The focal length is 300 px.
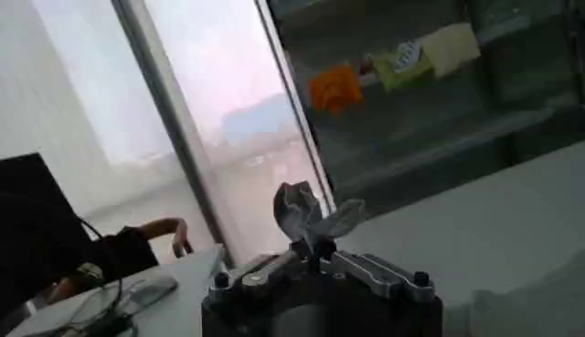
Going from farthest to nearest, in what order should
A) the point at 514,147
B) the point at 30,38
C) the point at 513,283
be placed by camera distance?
the point at 30,38
the point at 514,147
the point at 513,283

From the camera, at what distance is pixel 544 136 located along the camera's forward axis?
1293mm

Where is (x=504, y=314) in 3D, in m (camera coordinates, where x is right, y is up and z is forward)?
(0.220, -0.149, 0.313)

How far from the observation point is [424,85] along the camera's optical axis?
1484 mm

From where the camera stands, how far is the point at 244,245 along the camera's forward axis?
1850 mm

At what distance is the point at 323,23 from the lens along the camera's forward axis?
1.39 meters

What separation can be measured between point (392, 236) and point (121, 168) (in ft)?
5.60

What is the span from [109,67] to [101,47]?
0.11 m

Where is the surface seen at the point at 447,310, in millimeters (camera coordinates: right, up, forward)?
(178, -160, 345)

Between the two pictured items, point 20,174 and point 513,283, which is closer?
point 513,283

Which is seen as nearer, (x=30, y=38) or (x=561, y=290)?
(x=561, y=290)

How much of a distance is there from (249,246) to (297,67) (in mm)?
1080

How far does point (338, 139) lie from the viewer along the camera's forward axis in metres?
1.51

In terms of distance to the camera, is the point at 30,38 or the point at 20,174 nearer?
the point at 20,174

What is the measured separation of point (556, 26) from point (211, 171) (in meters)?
1.69

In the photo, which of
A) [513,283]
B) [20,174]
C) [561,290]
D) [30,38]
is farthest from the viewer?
[30,38]

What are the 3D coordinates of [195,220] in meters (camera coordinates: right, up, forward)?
(-0.597, -0.291, 1.830)

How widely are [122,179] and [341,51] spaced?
142.5 cm

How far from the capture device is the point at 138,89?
1678 millimetres

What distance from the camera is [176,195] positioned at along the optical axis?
1801 mm

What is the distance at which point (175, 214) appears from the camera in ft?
5.98

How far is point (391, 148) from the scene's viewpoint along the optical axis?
141.4 cm

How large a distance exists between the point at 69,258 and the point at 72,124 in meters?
1.25
